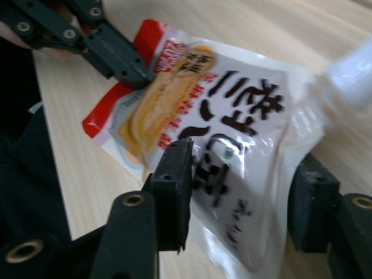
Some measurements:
A string stretched from the pouch at pixel 223,122 to the point at 166,123 would measure 3cm.
From the viewpoint of this photo, the point at 106,264 is 5cm away.
Relative to the camera, the pouch at pixel 223,122 sits at a depth of 11cm.
